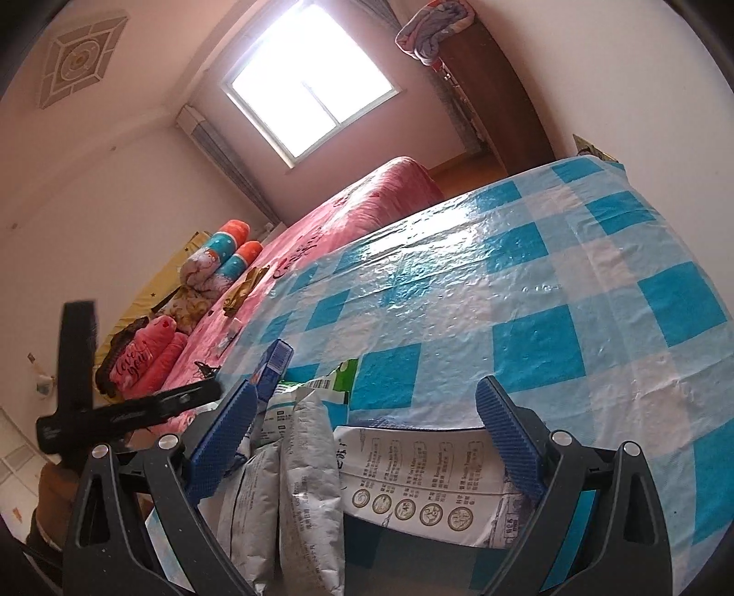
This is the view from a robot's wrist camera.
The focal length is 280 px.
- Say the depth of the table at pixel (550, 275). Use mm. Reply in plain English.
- Relative to the camera, the table at pixel (550, 275) sits at a depth of 178 millimetres.
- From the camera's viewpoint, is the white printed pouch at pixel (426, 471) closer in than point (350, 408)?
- Yes.
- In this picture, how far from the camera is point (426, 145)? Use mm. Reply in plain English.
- The camera is separated from point (426, 145) by 2243 millimetres.
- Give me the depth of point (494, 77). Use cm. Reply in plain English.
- Looking through the camera, point (494, 77) is about 94.2 centimetres away.
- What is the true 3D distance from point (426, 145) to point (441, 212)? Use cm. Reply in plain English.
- Point (426, 145) and point (441, 212) sit about 234.6 centimetres from each other.
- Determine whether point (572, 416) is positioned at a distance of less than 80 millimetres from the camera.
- No.
